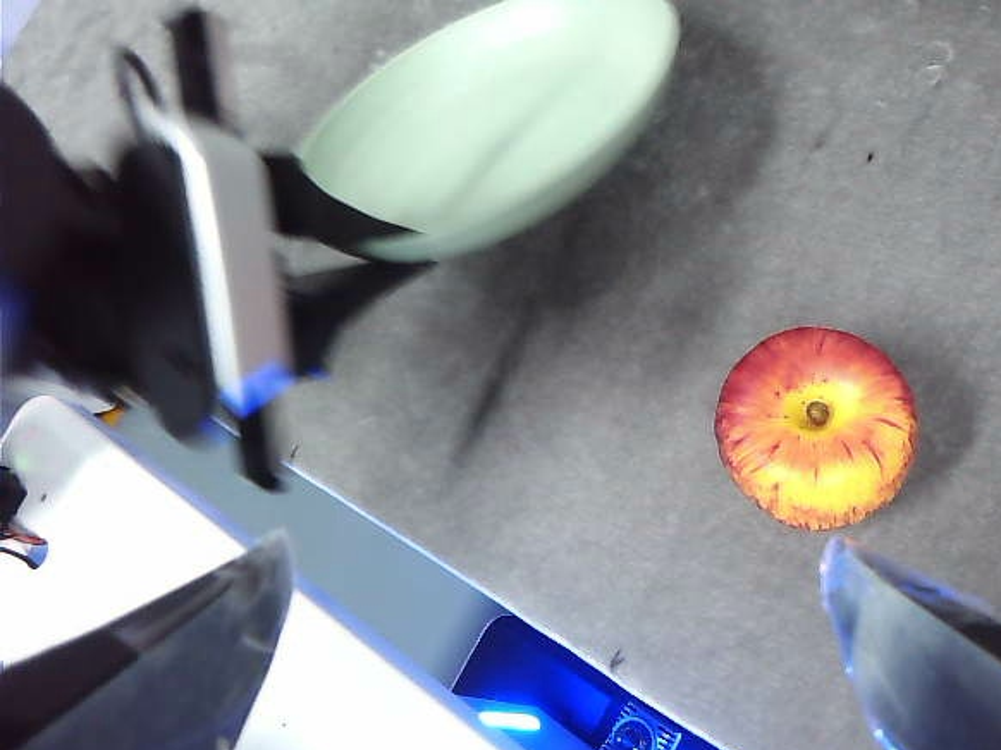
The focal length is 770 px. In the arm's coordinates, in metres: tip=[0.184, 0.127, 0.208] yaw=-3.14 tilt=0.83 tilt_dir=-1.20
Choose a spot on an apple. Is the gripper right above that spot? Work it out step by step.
Apple: at (816, 417)
Going straight down, the gripper lands at: (747, 658)
Offset right in the image: about 0.039 m
Offset up in the image: about 0.074 m
Image right, in the arm's axes = (cos(yaw), sin(yaw)) = (cos(-3.14), sin(-3.14)) = (-1.000, -0.002)
Image up, in the arm's axes = (-sin(yaw), cos(yaw)) = (0.002, -1.000)
Move = offset right * image right + offset up * image up = 0.039 * (-1.000, -0.002) + 0.074 * (0.002, -1.000) = (-0.039, -0.074) m
New position = tip + move = (0.184, 0.127) + (-0.039, -0.074) = (0.145, 0.053) m
Length of the move = sqrt((-0.039)^2 + (-0.074)^2) = 0.084 m
Lined up (within 0.02 m)? 0.084 >= 0.02, so no
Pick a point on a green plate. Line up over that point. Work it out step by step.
Green plate: at (499, 119)
Going straight down, the gripper lands at: (747, 658)
Offset right in the image: about -0.085 m
Offset up in the image: about 0.236 m
Image right, in the arm's axes = (cos(yaw), sin(yaw)) = (cos(-3.14), sin(-3.14)) = (-1.000, -0.002)
Image up, in the arm's axes = (-sin(yaw), cos(yaw)) = (0.002, -1.000)
Move = offset right * image right + offset up * image up = -0.085 * (-1.000, -0.002) + 0.236 * (0.002, -1.000) = (0.085, -0.236) m
New position = tip + move = (0.184, 0.127) + (0.085, -0.236) = (0.269, -0.109) m
Length of the move = sqrt(0.085^2 + (-0.236)^2) = 0.251 m
Lined up to begin with (within 0.02 m)? 0.251 >= 0.02, so no
